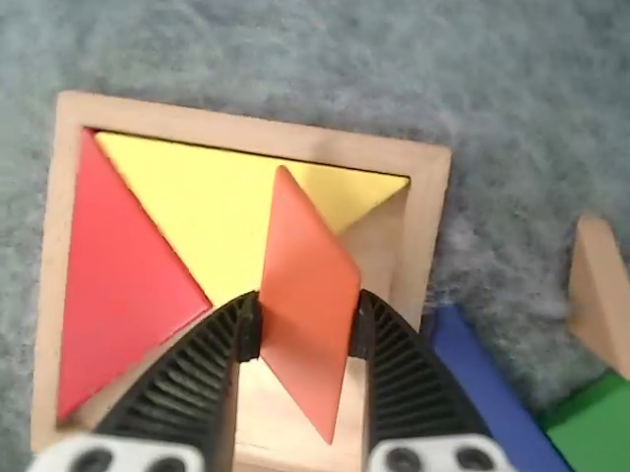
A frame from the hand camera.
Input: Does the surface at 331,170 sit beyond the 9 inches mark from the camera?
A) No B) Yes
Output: A
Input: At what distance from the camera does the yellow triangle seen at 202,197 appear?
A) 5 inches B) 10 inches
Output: A
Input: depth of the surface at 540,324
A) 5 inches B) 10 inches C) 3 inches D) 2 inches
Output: A
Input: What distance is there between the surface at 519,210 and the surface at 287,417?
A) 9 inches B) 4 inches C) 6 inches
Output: B
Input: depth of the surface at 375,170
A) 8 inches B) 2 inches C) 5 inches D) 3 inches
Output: C
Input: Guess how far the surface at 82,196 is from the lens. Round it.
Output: 6 inches
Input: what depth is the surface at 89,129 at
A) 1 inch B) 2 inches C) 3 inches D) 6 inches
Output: D
